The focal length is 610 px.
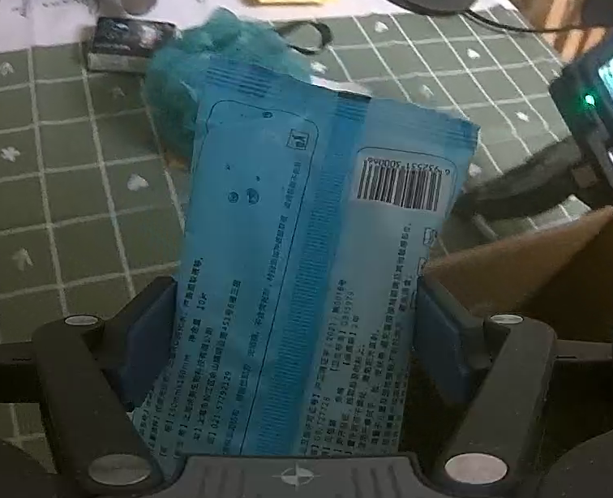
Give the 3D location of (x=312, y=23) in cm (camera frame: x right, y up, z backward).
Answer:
(0.7, 22.9, -58.6)

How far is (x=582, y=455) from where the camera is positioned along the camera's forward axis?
0.207 feet

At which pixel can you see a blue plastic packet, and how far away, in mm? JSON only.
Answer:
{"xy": [326, 212], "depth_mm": 153}

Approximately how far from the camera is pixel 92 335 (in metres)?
0.104

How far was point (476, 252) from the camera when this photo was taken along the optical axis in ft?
0.882

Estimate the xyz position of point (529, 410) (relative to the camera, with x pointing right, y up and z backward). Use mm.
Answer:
(29, -22, -74)

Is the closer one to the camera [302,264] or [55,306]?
[302,264]

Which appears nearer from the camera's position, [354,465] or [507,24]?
[354,465]

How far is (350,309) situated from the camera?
0.149m

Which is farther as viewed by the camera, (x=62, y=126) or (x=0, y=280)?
(x=62, y=126)

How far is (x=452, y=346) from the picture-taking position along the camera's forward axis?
0.391ft

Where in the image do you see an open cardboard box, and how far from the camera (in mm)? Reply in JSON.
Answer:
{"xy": [585, 269], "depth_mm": 326}

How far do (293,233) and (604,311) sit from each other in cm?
24.8

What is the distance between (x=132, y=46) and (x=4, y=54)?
12.5 centimetres

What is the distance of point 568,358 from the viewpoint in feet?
0.294

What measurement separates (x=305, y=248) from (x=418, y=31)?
0.541m

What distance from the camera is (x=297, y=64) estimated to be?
40.2 cm

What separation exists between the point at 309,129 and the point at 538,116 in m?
0.508

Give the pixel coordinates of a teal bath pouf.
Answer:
(198, 63)

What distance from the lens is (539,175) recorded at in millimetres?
375
